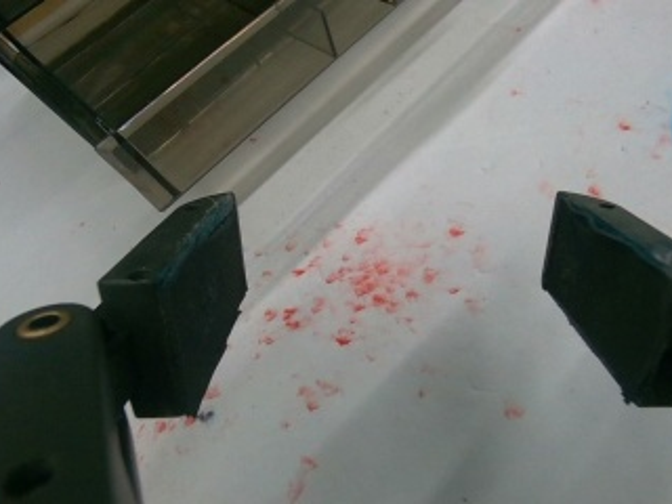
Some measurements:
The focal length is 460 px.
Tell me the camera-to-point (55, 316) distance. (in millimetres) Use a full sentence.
Along the camera's viewing axis, point (55, 316) is 77 mm out.

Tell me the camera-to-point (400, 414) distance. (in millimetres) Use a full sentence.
Along the camera's viewing axis, point (400, 414) is 125 mm out.

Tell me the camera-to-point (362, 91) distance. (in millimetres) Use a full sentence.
Along the camera's viewing axis, point (362, 91) is 194 mm out.

